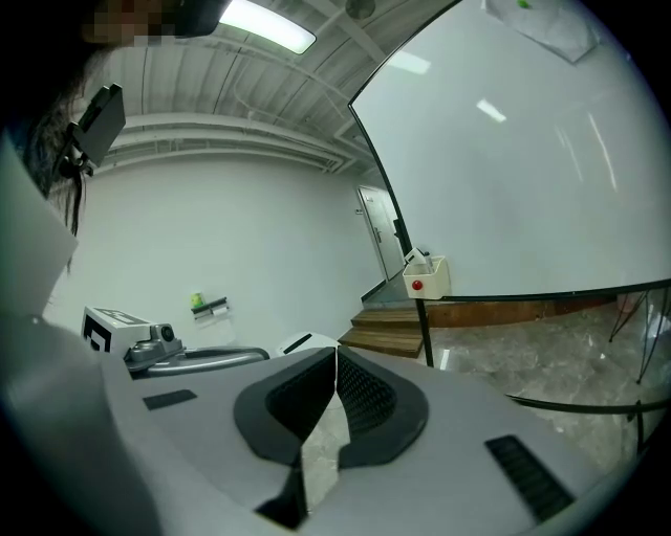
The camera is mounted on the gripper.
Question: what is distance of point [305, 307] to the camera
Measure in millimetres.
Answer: 1754 millimetres

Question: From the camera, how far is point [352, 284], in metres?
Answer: 2.379 metres

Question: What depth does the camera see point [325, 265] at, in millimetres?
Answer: 2075 millimetres

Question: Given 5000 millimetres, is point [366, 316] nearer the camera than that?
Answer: yep

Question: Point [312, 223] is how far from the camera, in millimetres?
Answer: 2050 millimetres

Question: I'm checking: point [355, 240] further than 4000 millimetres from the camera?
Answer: nope

